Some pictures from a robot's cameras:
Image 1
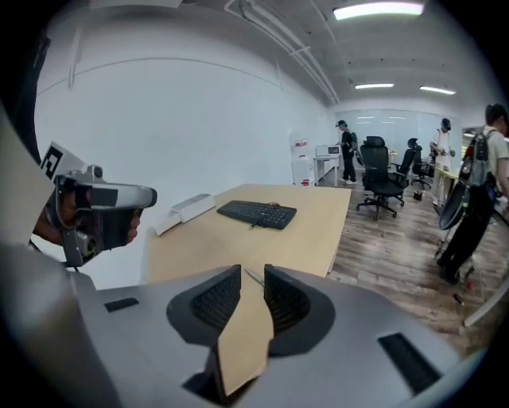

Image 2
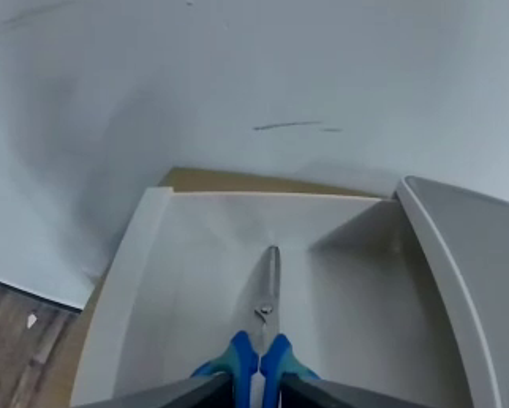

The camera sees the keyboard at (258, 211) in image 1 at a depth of 0.548 m.
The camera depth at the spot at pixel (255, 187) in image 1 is 1.021 m.
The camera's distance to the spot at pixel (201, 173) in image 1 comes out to 0.931 m.
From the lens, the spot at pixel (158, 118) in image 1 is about 0.603 m away.
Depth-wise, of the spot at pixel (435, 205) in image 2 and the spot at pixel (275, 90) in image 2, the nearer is the spot at pixel (435, 205) in image 2.
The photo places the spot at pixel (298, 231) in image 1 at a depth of 0.392 m.
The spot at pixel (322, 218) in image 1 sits 0.427 m from the camera.
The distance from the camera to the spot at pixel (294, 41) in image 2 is 0.199 m.
